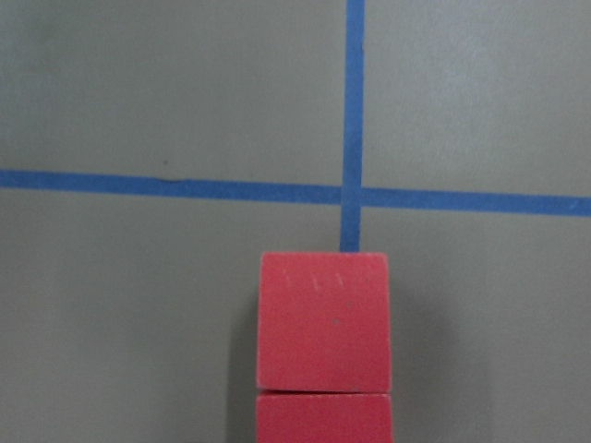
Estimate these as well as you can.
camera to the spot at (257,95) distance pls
232 mm
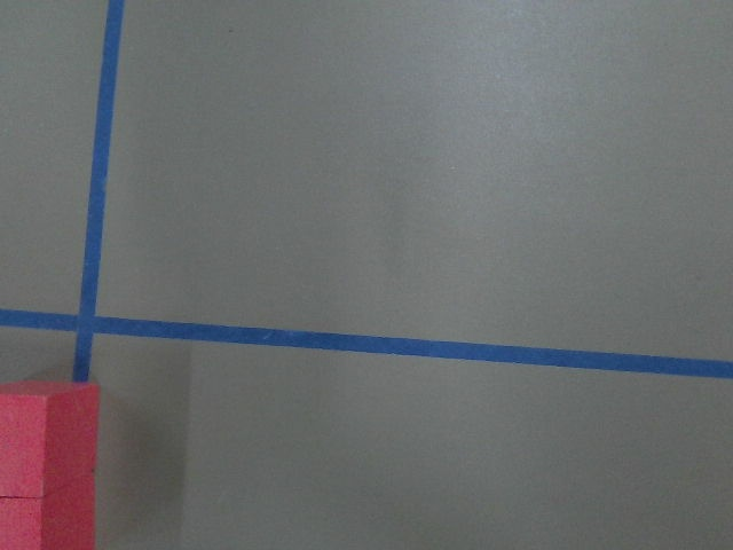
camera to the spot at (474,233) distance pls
317 mm
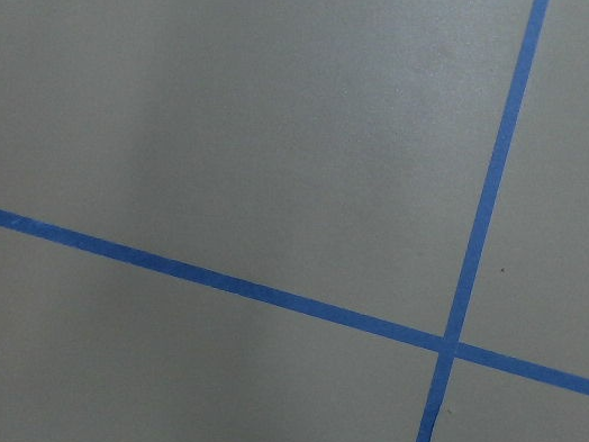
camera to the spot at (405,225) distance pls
337 mm
